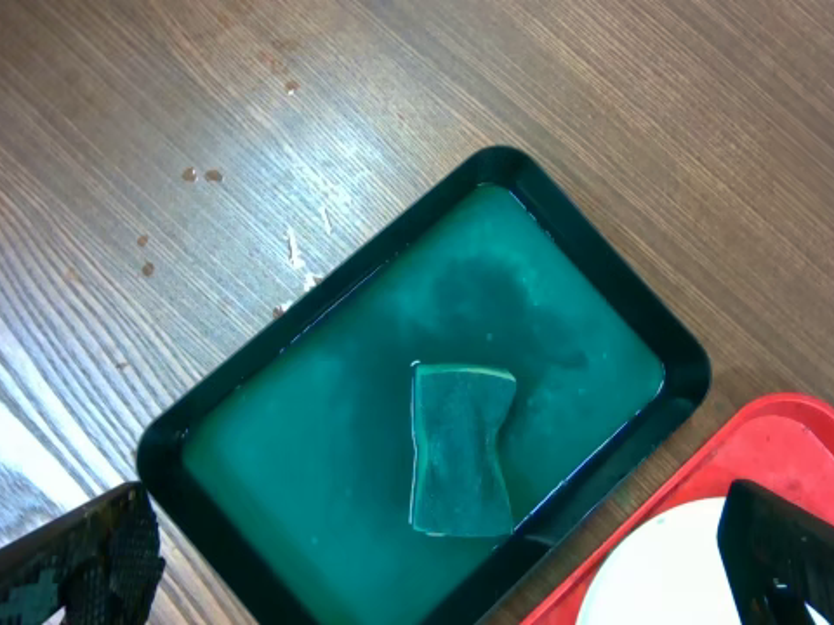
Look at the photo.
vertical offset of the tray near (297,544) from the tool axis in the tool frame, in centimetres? down: 18.6 cm
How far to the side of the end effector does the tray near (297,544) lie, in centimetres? left: 8.1 cm
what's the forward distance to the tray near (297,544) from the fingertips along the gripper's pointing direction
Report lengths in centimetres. approx. 15.8 cm
